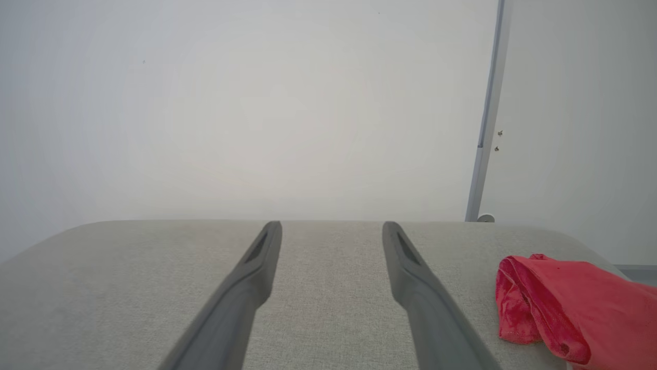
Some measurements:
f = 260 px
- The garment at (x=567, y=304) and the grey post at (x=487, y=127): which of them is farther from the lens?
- The grey post.
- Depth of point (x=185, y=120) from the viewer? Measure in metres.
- 0.629 m.
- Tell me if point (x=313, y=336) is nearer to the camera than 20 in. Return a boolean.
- True
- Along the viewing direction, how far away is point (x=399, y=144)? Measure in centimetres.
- 60.9 cm.
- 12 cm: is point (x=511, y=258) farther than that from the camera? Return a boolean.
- True
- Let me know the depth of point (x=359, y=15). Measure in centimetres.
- 51.0 cm.
